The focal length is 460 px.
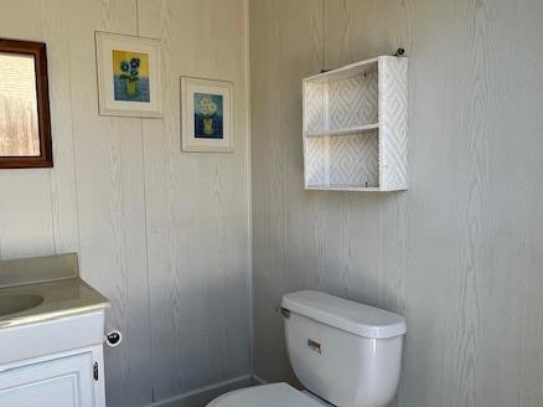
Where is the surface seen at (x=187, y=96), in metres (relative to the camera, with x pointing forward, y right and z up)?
(2.37, -0.43, 0.55)

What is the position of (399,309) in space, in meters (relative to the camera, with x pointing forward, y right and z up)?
(1.83, 0.49, -0.41)

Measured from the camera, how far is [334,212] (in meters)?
2.10

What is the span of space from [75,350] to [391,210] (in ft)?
4.26

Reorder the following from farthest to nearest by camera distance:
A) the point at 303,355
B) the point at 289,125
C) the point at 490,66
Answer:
the point at 289,125
the point at 303,355
the point at 490,66

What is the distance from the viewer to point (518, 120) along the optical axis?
57.2 inches

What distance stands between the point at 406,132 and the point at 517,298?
67 centimetres

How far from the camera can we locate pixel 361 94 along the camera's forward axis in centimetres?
194

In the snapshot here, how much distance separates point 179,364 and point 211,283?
0.46 metres

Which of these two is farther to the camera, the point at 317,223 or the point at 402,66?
the point at 317,223

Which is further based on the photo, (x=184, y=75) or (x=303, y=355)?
(x=184, y=75)

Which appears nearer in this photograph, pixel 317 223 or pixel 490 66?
pixel 490 66

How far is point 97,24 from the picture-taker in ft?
6.85

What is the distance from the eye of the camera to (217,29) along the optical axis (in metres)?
2.47

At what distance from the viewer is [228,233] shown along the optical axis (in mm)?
2572

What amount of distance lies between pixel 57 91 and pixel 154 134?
0.49m

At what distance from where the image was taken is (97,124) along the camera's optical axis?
211cm

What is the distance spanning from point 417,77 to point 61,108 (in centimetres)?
148

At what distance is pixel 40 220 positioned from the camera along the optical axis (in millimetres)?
1973

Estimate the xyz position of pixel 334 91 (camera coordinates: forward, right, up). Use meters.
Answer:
(2.06, 0.27, 0.48)

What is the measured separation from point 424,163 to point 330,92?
0.57 metres

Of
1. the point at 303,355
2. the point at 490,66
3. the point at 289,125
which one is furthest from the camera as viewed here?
the point at 289,125

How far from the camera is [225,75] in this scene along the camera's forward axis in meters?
2.51
